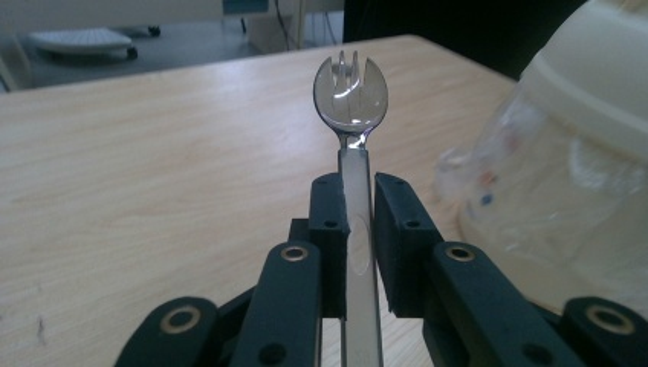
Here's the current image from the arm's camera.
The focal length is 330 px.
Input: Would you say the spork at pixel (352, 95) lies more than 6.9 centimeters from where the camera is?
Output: yes
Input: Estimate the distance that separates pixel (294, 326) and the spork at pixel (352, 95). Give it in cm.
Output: 10.6 centimeters
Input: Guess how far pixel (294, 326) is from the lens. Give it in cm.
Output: 5.2 centimeters
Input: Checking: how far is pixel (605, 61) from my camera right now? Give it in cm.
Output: 16.1 centimeters
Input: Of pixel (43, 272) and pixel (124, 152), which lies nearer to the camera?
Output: pixel (43, 272)
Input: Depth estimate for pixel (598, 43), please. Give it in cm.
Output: 16.4 centimeters
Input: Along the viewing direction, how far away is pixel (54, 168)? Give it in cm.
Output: 27.2 centimeters
